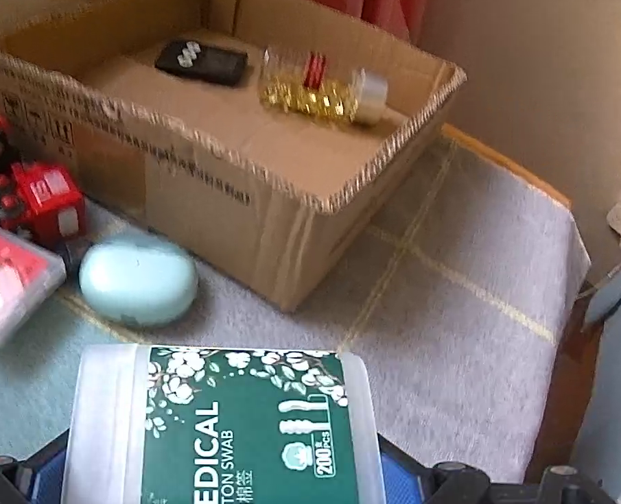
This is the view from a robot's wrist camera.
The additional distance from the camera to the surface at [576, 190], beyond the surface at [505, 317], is 30 in.
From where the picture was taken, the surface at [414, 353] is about 11 in away.
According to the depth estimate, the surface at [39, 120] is 11 in from the camera.
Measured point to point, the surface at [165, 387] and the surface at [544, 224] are 15 in apart.
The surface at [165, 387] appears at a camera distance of 4 in.
